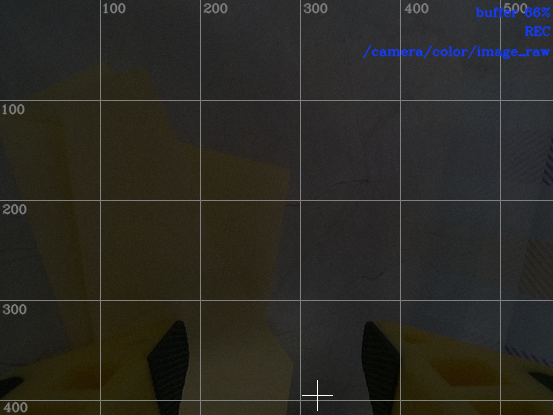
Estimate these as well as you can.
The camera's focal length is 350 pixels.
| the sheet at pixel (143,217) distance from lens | 8.2 centimeters. |
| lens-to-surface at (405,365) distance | 6.6 centimeters. |
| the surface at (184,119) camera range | 8.6 centimeters. |
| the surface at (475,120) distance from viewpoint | 24.6 centimeters. |
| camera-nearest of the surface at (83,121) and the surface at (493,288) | The surface at (83,121). |
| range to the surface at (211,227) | 9.7 centimeters. |
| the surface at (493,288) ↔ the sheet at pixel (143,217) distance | 41.2 centimeters. |
